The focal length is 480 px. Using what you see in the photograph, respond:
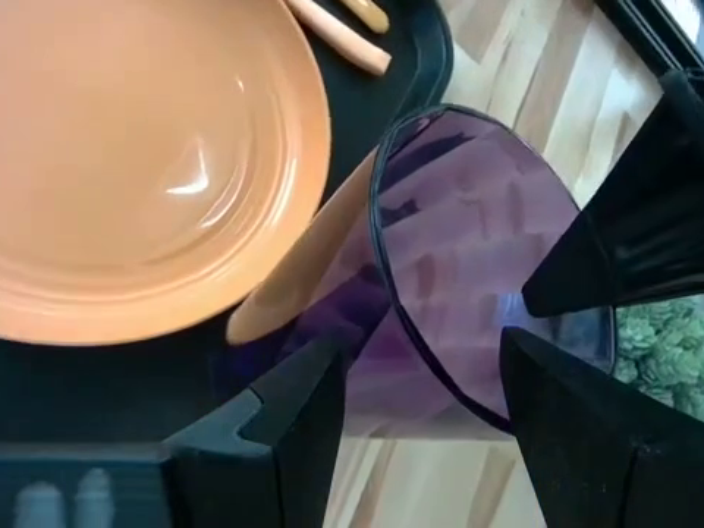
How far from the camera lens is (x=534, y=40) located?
1.531 ft

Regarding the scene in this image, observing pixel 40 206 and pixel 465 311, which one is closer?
pixel 465 311

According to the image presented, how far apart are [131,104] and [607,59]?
50.8 centimetres

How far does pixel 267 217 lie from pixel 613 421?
0.250 meters

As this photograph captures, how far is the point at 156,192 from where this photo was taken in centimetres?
27.8

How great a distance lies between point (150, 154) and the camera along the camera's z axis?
0.280 m

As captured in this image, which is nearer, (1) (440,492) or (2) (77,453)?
(2) (77,453)

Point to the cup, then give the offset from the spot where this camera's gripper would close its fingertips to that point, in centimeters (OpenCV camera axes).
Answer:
[464,272], offset (2.1, -1.7, 5.5)

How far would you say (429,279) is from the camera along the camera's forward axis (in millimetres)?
163

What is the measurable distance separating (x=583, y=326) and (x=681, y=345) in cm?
18.7

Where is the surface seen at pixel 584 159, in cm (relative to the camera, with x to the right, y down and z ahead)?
(24.3, -11.0, 47.9)

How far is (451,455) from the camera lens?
0.353 m

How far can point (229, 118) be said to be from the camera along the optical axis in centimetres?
30.3

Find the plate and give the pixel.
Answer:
(106, 162)

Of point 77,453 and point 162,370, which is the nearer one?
point 77,453

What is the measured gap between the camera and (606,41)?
52.8 centimetres

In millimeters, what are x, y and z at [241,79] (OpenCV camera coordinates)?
(-70, -117, 308)

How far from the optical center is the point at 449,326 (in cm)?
16.4

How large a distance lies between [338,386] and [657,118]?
10.5 centimetres
